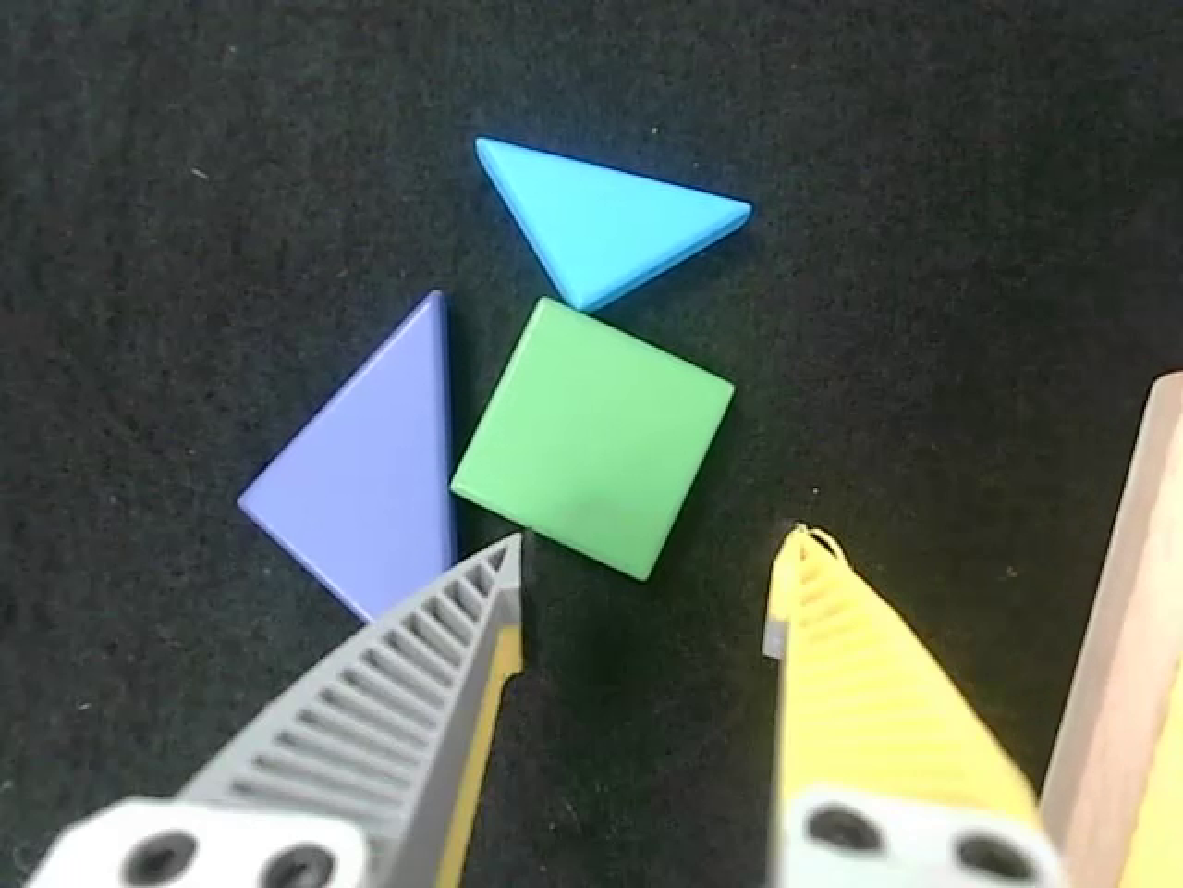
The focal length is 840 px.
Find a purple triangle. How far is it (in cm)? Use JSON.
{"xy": [370, 472], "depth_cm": 13.2}
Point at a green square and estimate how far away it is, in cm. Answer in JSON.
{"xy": [592, 437], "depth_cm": 13.2}
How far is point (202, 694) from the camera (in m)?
0.139
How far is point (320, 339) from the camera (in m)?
0.144
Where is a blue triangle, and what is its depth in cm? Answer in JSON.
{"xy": [601, 219], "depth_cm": 13.6}
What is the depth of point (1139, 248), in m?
0.143
